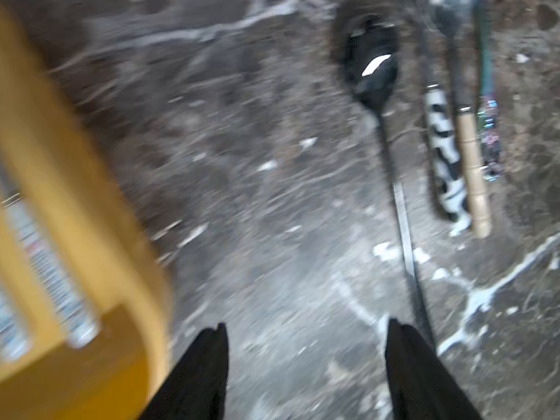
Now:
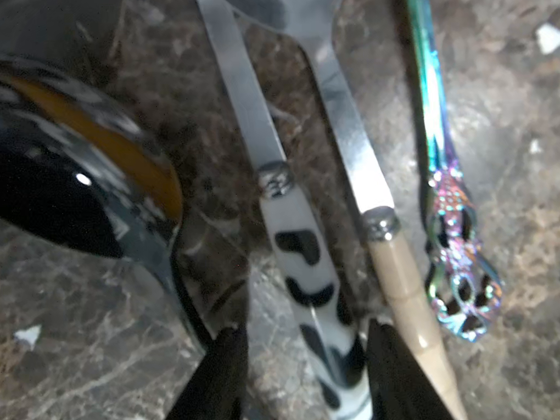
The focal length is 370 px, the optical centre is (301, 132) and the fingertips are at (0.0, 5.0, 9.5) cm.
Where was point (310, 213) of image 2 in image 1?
[444, 100]
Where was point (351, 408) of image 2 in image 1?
[453, 192]
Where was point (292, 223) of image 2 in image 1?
[438, 101]
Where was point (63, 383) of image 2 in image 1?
[313, 172]
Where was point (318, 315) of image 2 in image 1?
[445, 141]
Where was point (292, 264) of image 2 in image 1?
[436, 118]
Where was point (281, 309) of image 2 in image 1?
[421, 149]
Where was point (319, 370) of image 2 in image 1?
[441, 170]
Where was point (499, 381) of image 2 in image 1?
[501, 212]
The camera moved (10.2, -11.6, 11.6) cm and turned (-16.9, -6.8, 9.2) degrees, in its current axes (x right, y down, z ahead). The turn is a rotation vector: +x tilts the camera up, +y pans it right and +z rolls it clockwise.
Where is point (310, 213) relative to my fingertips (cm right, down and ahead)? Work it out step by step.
Same point in image 1: (444, 100)
Lens distortion: small
Without the rotation = (444, 100) rotated by (16.9, 6.8, -9.2) degrees = (495, -52)
Shift in y = -52 - 213 = -265 px
Pixels from centre = -52 - 132 = -184 px
Depth = (focal length × move down - pixels from centre × move ahead) / shift = (370 × (-11.6) - (-184) × 11.6) / (-265) = (-4292 - (-2134.4)) / (-265) = -2157.6 / (-265) = 8.1 cm
Right of the camera = (x - centre x) × depth / focal length = (310 - 301) × 8.1 / 370 = 0.2 cm
Down from the camera = (y - centre y) × depth / focal length = (213 - 132) × 8.1 / 370 = 1.8 cm
Offset = (right, down, depth) - fingertips = (0.2, 1.8, 8.1) - (0.0, 5.0, 9.5) = (0.2, -3.2, -1.4) cm
Between the fingers? no
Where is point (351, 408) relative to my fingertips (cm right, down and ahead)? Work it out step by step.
Same point in image 1: (453, 192)
Lens distortion: small
Without the rotation = (453, 192) rotated by (16.9, 6.8, -9.2) degrees = (508, 52)
Shift in y = 52 - 408 = -356 px
Pixels from centre = 52 - 132 = -80 px
Depth = (focal length × move down - pixels from centre × move ahead) / shift = (370 × (-11.6) - (-80) × 11.6) / (-356) = (-4292 - (-928)) / (-356) = -3364 / (-356) = 9.4 cm
Right of the camera ≈ 1.3 cm
Down from the camera ≈ 6.6 cm
Offset = (right, down, depth) - fingertips = (1.3, 6.6, 9.4) - (0.0, 5.0, 9.5) = (1.3, 1.6, -0.1) cm
Between the fingers? maybe
